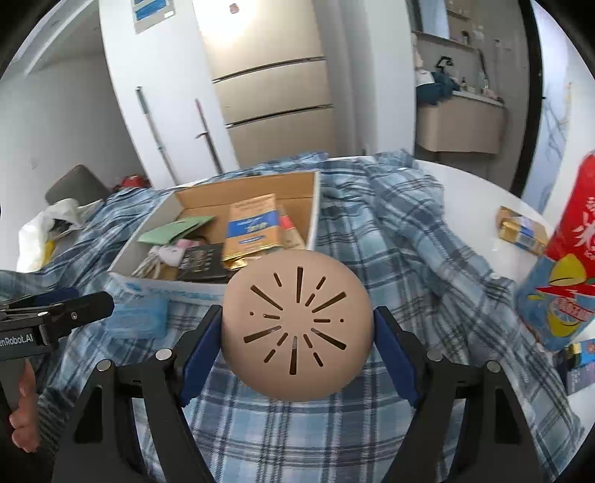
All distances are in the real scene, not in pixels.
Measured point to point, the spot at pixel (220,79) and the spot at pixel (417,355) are 46 in apart.
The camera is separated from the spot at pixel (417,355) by 3 in.
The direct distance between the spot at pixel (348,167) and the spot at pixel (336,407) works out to 12 in.
